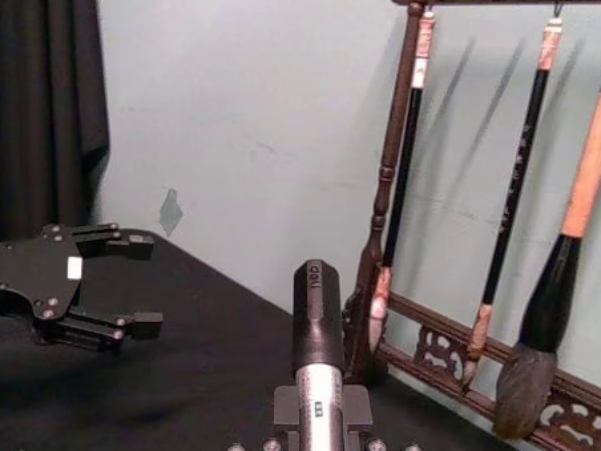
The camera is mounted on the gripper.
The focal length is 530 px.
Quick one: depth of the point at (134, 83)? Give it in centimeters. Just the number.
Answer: 84
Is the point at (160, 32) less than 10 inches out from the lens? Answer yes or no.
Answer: No.
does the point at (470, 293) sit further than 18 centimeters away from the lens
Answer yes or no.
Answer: Yes.
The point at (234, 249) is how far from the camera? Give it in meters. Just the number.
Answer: 0.68
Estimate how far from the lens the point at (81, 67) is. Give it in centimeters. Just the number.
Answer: 89
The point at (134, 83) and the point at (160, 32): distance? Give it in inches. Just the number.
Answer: 4
